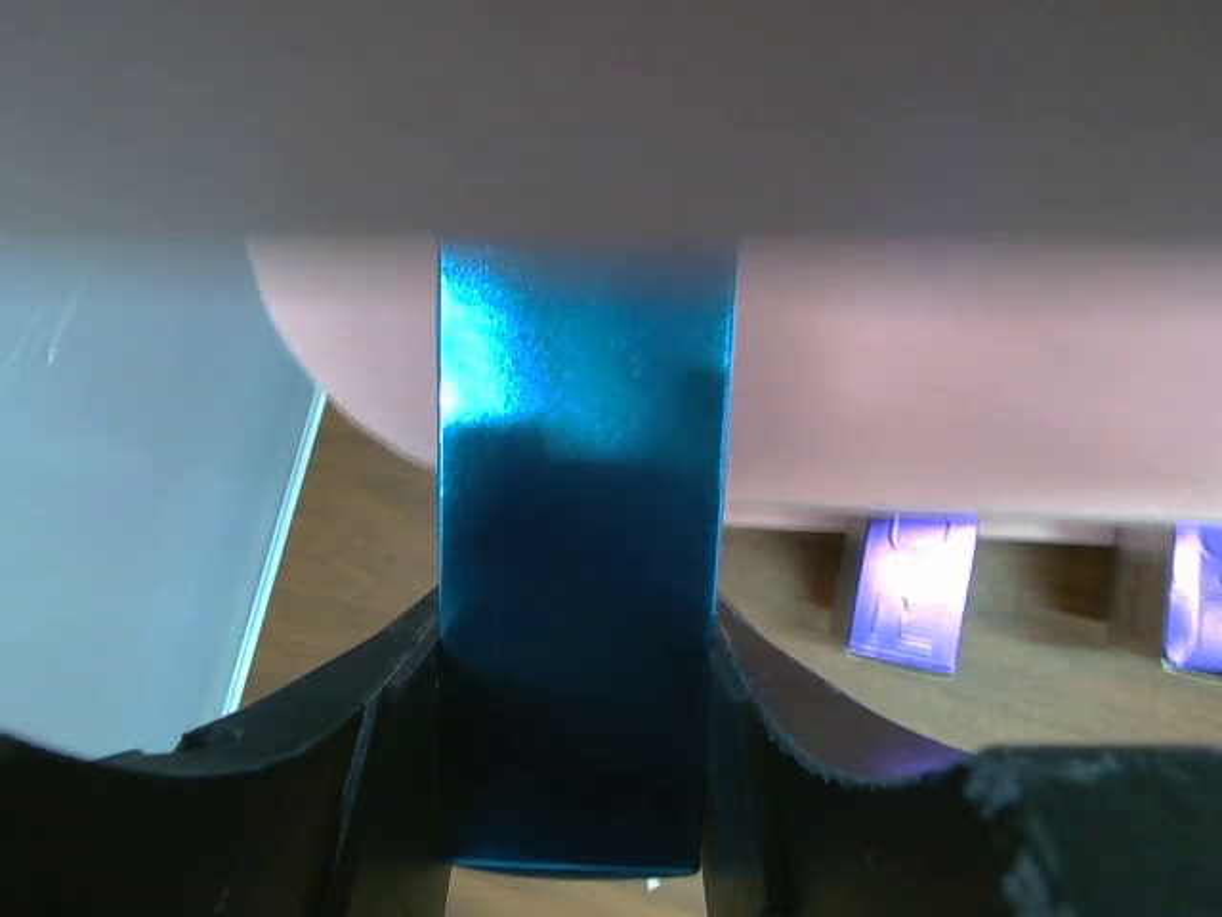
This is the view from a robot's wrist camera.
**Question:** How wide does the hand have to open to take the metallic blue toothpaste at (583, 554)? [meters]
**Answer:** 0.039

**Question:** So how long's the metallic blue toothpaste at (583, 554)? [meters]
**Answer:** 0.086

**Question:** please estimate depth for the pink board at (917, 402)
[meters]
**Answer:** 0.164

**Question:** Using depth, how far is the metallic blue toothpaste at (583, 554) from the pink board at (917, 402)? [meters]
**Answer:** 0.097

